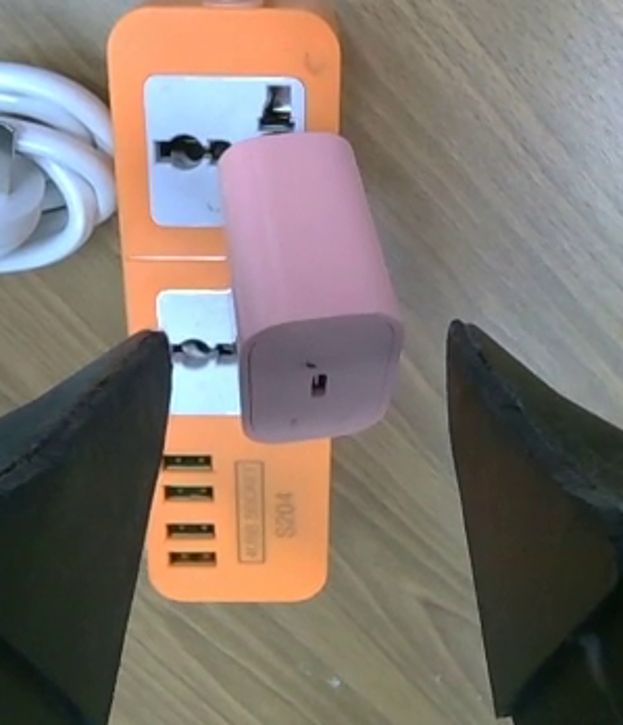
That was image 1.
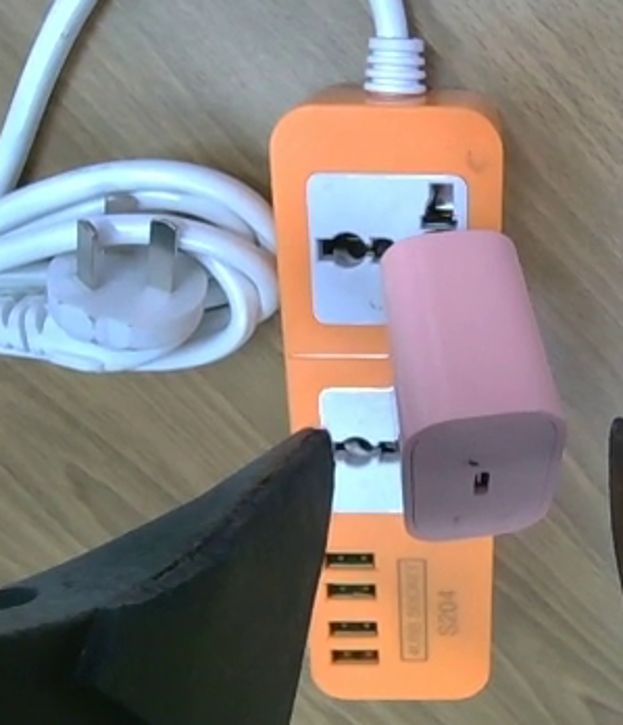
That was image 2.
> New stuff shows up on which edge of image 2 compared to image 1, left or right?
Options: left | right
left
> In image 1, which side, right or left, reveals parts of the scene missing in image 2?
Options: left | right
right
